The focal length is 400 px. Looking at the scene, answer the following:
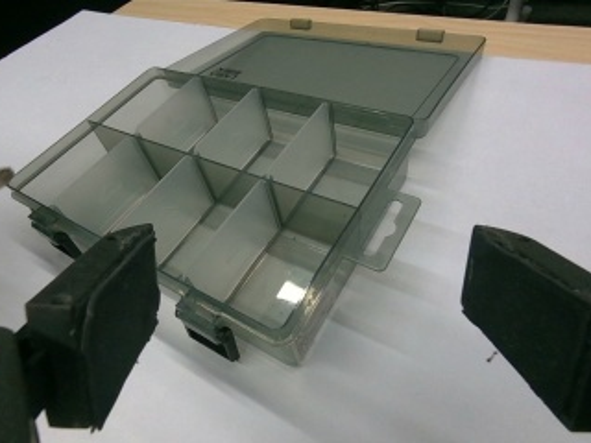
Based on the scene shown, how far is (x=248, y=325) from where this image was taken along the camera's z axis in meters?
0.148

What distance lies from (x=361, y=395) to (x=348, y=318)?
0.034m

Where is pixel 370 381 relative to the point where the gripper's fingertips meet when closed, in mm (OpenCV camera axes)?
(28, 60, 54)

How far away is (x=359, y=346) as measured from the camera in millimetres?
177

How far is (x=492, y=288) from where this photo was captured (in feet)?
0.268

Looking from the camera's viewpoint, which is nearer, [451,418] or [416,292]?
[451,418]

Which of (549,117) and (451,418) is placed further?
(549,117)

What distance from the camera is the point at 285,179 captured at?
21.3 centimetres

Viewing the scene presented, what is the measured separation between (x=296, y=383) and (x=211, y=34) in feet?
1.164

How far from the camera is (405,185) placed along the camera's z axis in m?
0.231

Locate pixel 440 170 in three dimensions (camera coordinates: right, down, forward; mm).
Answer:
(82, -29, 233)

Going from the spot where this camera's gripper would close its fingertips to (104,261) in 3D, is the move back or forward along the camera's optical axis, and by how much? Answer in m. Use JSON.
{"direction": "back", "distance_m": 0.040}

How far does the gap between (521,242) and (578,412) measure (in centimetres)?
3.0

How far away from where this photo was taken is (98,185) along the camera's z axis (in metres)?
0.225

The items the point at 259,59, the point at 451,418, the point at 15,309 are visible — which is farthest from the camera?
the point at 259,59

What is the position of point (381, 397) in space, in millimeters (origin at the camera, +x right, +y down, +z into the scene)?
(34, 71, 163)

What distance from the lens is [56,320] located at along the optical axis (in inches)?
2.32

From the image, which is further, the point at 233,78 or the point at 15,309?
the point at 233,78

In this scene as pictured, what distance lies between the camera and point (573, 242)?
193mm

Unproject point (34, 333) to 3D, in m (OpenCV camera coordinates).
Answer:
(-0.041, 0.017, 0.060)

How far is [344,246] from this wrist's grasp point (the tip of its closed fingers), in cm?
5.4

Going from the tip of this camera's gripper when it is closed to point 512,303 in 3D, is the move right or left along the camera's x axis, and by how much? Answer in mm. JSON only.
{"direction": "right", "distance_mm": 38}

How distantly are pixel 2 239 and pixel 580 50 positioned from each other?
17.46 inches

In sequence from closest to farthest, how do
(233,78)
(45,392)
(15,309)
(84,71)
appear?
(45,392), (15,309), (233,78), (84,71)

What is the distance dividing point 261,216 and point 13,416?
0.158m

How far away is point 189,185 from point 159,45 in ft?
0.841

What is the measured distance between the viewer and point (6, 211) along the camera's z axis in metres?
0.273
